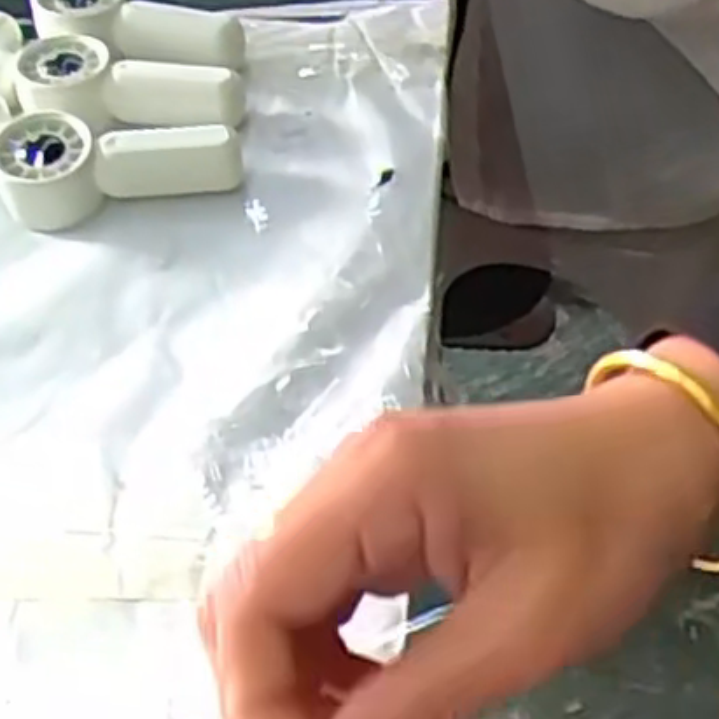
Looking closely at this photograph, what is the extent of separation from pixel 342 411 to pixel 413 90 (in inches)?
8.20

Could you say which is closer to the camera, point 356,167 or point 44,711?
point 44,711

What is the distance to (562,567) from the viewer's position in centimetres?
24.5

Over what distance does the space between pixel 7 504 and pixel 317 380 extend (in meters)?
0.127

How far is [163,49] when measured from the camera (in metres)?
0.580

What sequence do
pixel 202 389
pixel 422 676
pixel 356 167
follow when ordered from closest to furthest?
1. pixel 422 676
2. pixel 202 389
3. pixel 356 167

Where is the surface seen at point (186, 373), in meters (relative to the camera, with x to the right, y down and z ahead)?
(-0.071, 0.006, 0.460)

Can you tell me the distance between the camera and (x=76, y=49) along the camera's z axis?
1.854 feet

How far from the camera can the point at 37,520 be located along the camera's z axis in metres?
0.419

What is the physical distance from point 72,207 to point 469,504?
0.334m

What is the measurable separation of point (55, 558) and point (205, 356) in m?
0.104

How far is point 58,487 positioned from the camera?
428 millimetres

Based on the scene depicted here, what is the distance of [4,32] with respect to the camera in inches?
23.21

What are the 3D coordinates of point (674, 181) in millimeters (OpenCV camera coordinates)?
(226, -128, 801)

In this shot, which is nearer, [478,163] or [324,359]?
[324,359]

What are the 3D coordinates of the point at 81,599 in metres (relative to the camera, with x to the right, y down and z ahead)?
(-0.098, 0.085, 0.396)

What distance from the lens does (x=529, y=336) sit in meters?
1.212

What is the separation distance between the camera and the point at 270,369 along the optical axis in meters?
0.452

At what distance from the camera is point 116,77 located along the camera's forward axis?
0.548 metres

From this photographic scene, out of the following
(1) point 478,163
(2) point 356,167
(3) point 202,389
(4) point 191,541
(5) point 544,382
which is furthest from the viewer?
(5) point 544,382

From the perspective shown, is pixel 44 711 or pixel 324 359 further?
pixel 324 359

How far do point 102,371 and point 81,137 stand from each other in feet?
0.393
